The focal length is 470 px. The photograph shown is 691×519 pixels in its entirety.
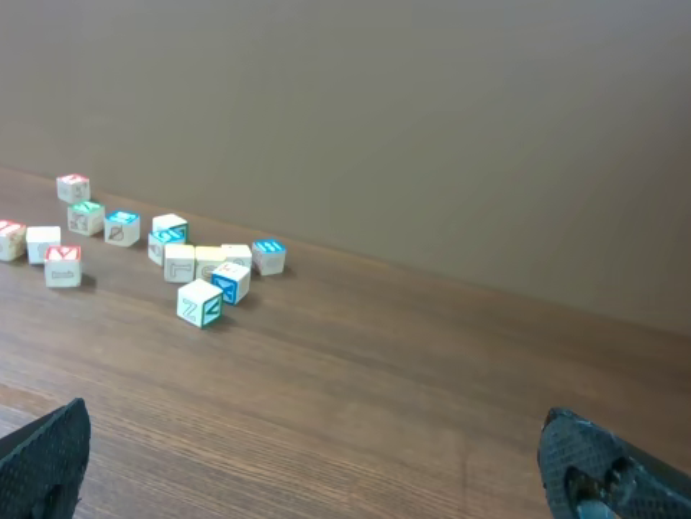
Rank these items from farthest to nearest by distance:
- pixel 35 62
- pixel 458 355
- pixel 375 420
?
1. pixel 35 62
2. pixel 458 355
3. pixel 375 420

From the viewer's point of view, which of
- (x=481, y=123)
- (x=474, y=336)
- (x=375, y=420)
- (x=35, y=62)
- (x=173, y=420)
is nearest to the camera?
(x=173, y=420)

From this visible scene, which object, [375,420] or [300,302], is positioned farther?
[300,302]

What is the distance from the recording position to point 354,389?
395mm

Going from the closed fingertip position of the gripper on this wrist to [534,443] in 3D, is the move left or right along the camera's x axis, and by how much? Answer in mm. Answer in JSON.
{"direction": "right", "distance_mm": 158}

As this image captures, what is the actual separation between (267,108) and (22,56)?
0.35 meters

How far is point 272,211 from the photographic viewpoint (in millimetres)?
644

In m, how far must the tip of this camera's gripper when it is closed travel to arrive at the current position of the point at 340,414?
0.28

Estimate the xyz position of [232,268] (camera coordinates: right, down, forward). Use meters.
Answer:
(-0.116, 0.010, 0.474)

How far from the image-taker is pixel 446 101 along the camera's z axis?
21.96 inches

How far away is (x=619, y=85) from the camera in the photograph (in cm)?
52.8

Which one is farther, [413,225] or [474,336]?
[413,225]

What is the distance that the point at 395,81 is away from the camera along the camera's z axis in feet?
1.83

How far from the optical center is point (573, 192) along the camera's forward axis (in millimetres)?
579

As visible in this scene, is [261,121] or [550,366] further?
[261,121]

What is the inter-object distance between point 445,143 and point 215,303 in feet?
1.11

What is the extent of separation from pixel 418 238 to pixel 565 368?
0.23 meters

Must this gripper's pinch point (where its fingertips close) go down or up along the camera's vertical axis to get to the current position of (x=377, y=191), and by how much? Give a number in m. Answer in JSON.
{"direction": "up", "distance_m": 0.124}

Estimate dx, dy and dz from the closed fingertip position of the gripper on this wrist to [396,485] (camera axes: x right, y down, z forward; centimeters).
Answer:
(4.1, 11.8, 22.3)

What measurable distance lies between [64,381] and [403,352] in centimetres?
29.4

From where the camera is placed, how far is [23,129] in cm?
64.6

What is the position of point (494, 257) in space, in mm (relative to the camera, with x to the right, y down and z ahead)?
(194, -3, 626)

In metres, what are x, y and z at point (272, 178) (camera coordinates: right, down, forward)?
(-0.099, -0.110, 0.625)

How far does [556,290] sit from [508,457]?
32.9 cm

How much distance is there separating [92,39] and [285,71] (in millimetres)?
262

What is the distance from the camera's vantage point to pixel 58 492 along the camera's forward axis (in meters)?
0.08

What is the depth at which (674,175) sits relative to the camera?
0.56 m
